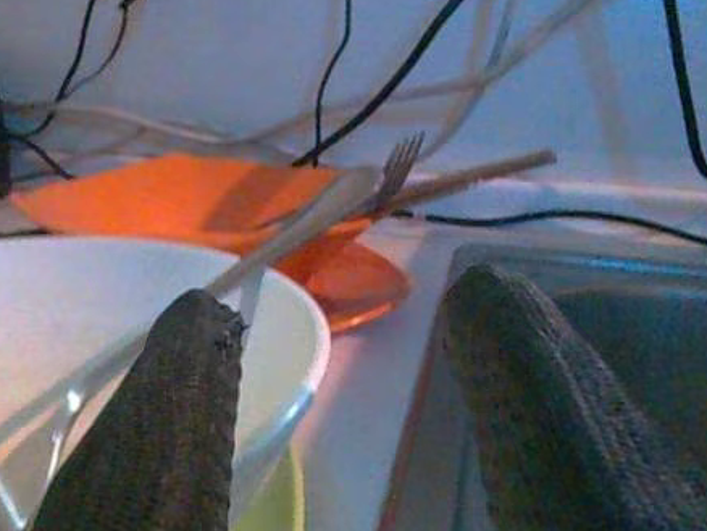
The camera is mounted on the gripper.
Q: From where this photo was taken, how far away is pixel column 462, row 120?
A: About 19.6in.
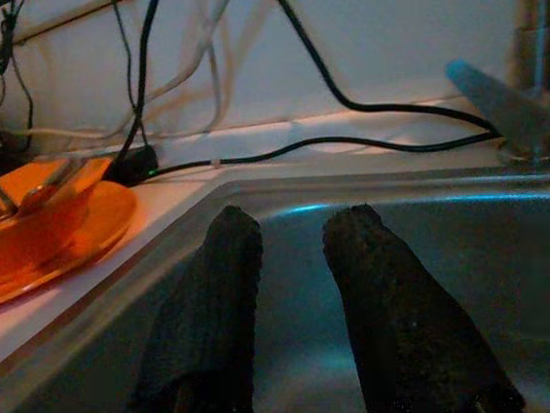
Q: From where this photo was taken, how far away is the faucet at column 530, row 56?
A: About 9.7in.
